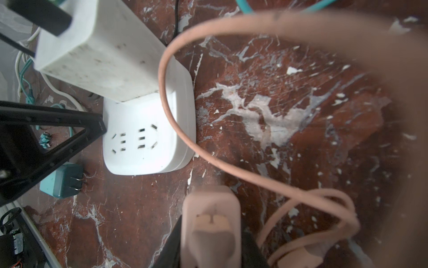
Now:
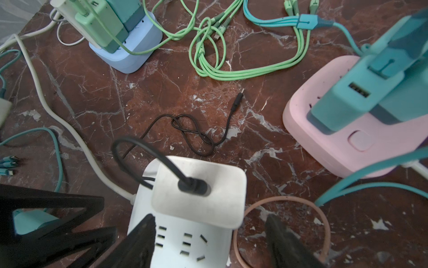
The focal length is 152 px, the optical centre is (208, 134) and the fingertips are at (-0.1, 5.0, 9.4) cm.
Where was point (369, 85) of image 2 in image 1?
out of view
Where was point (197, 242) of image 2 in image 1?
[150, 132]
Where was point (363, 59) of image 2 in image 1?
out of view
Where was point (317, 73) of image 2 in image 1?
out of view
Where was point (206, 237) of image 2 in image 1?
[155, 125]
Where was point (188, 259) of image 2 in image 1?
[144, 150]
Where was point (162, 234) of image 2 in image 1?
[123, 139]
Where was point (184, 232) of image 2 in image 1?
[138, 129]
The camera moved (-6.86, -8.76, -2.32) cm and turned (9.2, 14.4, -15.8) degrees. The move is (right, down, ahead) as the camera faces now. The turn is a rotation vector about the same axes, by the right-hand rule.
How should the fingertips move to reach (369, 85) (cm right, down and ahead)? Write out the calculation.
Same point in image 1: out of view, so can't triangulate
Estimated depth ≈ 9.9 cm
Right of the camera ≈ 10.5 cm
Down from the camera ≈ -3.0 cm
Offset = (right, down, depth) − fingertips = (10.5, -3.0, 9.9) − (-0.1, 5.0, 9.4) = (10.6, -8.0, 0.5) cm
Would the fingertips close on that exact spot? no
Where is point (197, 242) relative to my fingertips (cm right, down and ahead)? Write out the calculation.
Same point in image 1: (150, 132)
Lens distortion: small
Corrected for the turn = (150, 132) rotated by (-9.2, -14.4, 15.8) degrees = (100, 134)
Parallax in y = 134 − 242 = -108 px
Pixels from centre = 134 − 134 = 0 px
Depth = (focal length × move down − pixels from centre × move ahead) ÷ parallax = (152 × (-8.76) − 0 × (-2.32)) ÷ (-108) = (-1331.52 − 0) ÷ (-108) = -1331.52 ÷ (-108) = 12.3 cm
Right of the camera ≈ -0.8 cm
Down from the camera ≈ 8.2 cm
Offset = (right, down, depth) − fingertips = (-0.8, 8.2, 12.3) − (-0.1, 5.0, 9.4) = (-0.7, 3.2, 2.9) cm
Would the fingertips close on that exact spot? no
